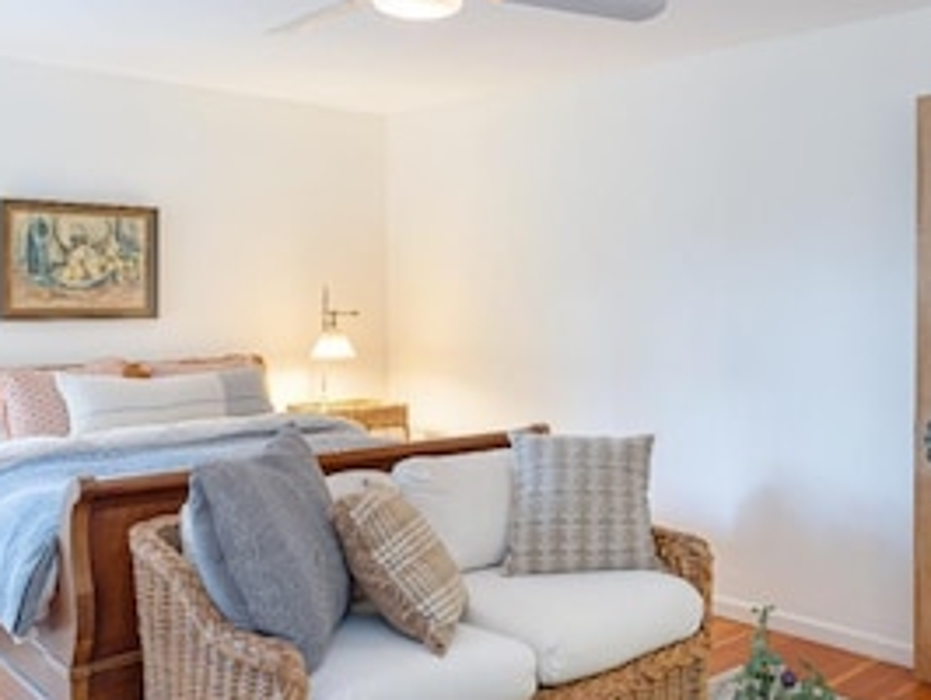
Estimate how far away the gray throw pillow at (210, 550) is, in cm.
247.1
